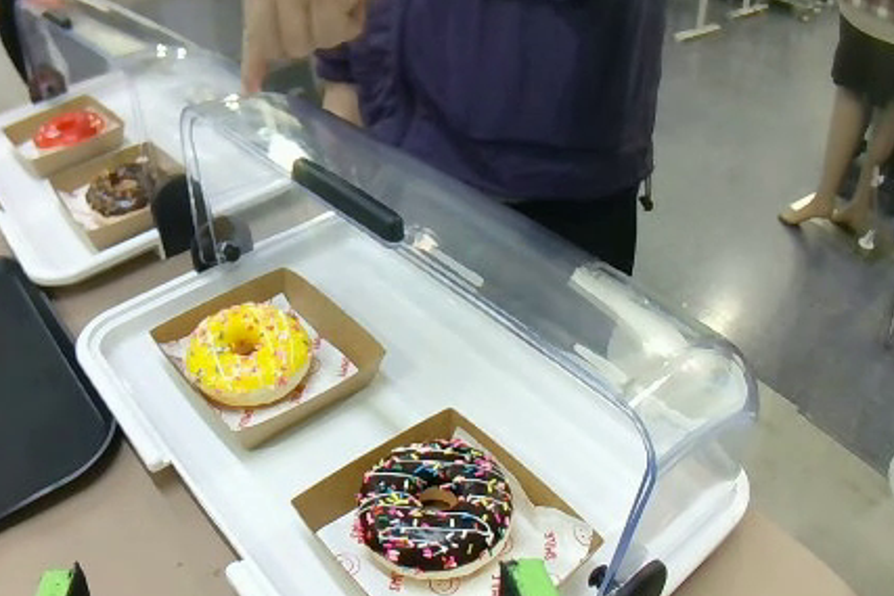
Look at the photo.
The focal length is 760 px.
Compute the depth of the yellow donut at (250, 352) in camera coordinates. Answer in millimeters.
570
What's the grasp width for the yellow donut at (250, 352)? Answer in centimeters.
9.3
